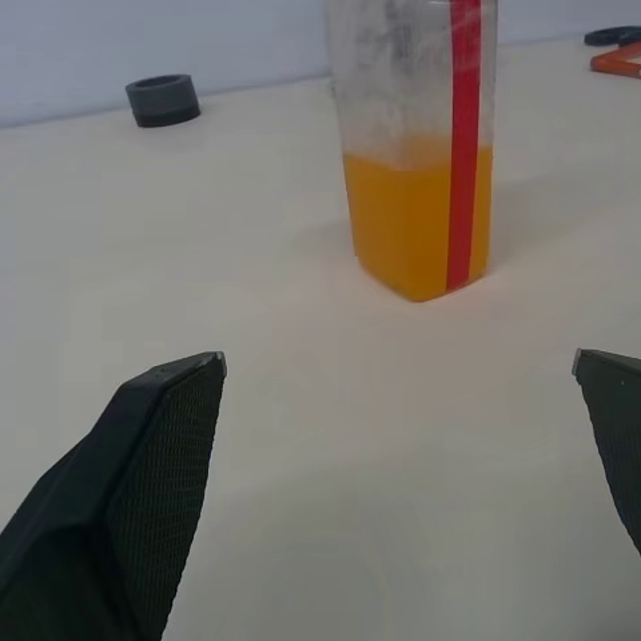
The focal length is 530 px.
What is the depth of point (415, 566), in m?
0.122
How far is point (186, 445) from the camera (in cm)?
8.1
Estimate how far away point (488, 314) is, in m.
0.206
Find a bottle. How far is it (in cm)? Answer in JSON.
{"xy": [413, 60], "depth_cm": 16.2}
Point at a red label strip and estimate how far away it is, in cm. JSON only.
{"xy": [466, 116], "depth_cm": 17.5}
